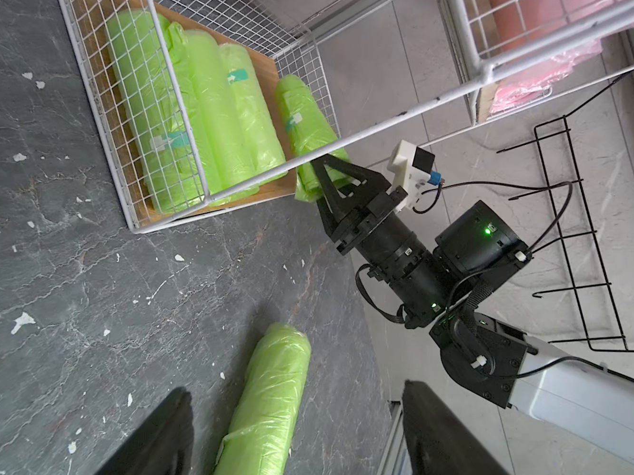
Relative to the TCP, is the light green roll @ (x=203, y=60) off to the right? Write 1 for yes and 0 for no.

0

If the hand keeps moving straight where it points, how far until the fingertips are level with the light green roll @ (x=203, y=60), in cm?

24.1 centimeters along the approach axis.

In this camera frame, is the light green roll @ (x=203, y=60) above or below where the gripper is pointing, i.e. should it move up or down?

Up, toward the light green roll @ (x=203, y=60).

